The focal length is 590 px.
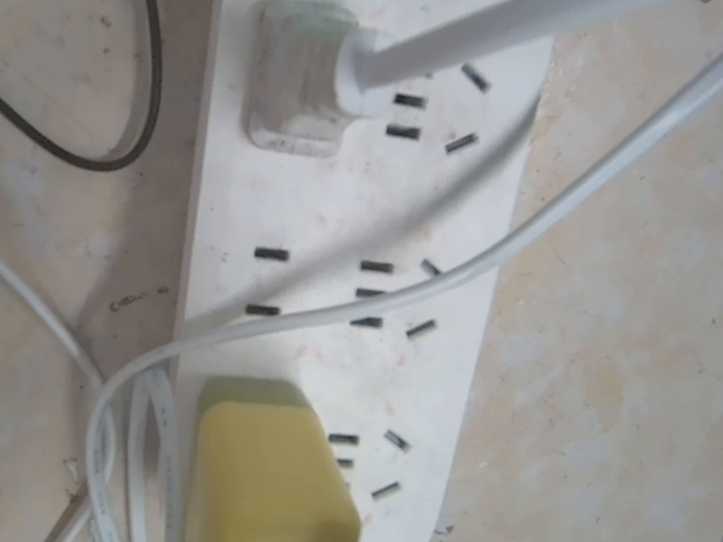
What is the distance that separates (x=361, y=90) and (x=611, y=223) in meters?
0.120

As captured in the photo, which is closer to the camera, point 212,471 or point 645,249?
point 212,471

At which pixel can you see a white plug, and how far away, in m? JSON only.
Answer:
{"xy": [291, 85], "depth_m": 0.098}

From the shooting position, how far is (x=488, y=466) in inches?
7.83

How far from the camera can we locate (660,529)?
0.233m

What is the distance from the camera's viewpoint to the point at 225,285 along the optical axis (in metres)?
0.119

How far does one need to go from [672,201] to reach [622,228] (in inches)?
0.63

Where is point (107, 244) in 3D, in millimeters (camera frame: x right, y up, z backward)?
(-62, 6, -136)

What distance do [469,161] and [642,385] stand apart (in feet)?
0.374

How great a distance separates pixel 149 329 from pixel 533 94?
0.335 ft

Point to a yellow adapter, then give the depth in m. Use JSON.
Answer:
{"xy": [265, 487], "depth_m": 0.103}

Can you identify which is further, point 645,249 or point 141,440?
point 645,249

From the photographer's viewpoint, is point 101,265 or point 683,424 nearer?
point 101,265

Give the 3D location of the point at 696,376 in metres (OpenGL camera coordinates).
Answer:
(0.099, -0.029, -0.217)

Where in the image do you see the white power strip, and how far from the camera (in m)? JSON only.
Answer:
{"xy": [344, 231], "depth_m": 0.125}

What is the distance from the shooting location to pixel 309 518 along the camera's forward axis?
0.102 meters

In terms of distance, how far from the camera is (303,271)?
0.124 meters

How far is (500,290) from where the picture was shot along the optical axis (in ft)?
0.594

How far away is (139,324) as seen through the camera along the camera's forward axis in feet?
0.476

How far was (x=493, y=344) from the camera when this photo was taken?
0.186 metres
